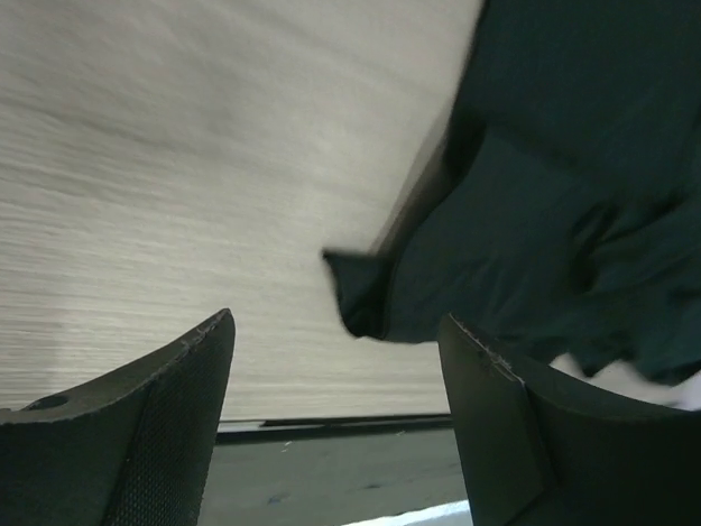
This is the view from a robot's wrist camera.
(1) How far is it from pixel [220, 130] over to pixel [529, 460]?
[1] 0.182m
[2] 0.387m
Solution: 1
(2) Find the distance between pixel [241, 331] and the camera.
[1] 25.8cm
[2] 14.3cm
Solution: 1
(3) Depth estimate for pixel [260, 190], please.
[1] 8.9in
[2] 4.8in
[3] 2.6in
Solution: 1
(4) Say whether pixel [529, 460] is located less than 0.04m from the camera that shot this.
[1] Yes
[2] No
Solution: 2
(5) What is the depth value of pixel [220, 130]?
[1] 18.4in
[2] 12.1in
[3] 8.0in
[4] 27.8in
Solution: 3
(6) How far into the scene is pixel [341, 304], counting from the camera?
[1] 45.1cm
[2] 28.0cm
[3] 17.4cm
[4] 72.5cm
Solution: 2
